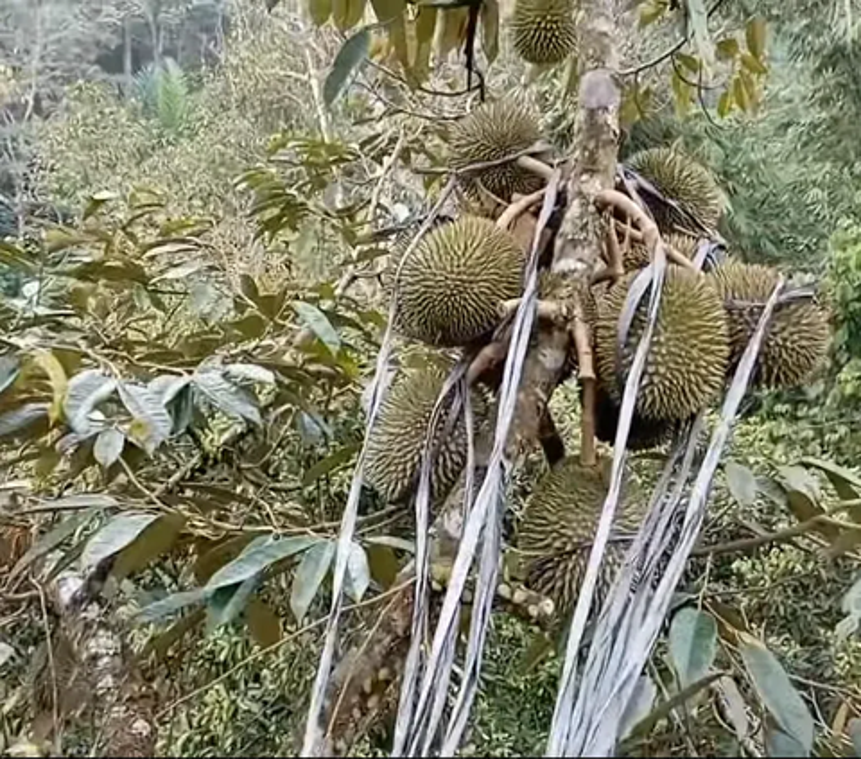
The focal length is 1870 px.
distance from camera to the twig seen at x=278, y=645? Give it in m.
2.66 m.
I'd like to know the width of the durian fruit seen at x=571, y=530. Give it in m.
0.21 m.
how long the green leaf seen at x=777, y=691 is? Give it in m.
0.17 m.
